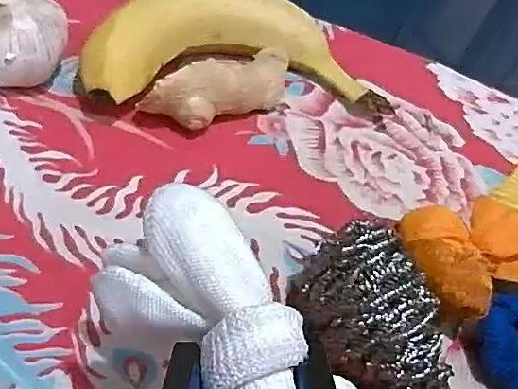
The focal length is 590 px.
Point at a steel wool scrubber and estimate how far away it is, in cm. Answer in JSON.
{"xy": [367, 309], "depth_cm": 18.3}
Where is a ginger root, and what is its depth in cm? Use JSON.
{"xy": [215, 88], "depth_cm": 25.3}
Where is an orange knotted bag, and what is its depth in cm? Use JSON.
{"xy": [467, 258], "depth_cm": 22.3}
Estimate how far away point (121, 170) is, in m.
0.228
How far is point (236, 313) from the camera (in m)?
0.114
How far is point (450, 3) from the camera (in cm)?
76.8
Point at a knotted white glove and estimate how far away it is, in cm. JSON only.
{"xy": [215, 321], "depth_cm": 12.0}
